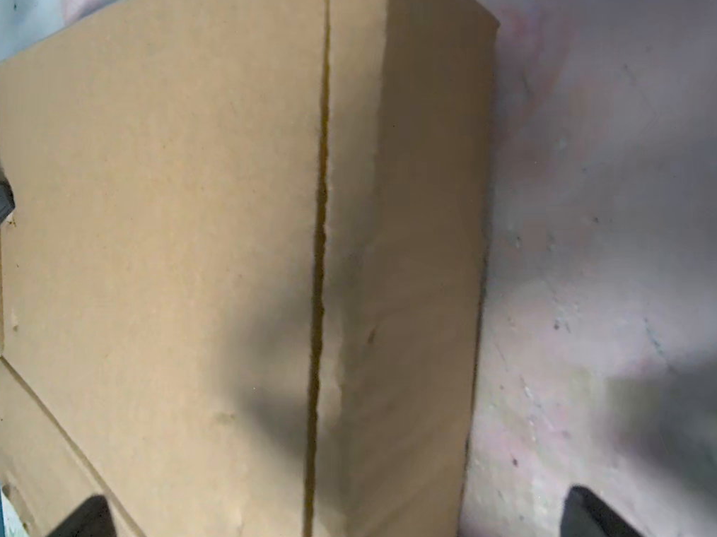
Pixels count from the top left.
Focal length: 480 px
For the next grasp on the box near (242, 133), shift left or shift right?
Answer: Left, judging by the image.
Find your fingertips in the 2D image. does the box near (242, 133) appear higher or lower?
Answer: In the 2D image, the box near (242, 133) appears higher than the fingertips.
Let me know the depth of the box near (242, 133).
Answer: It's roughly 10.8 centimeters from the lens.
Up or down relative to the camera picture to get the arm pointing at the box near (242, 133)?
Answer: Looks like up.
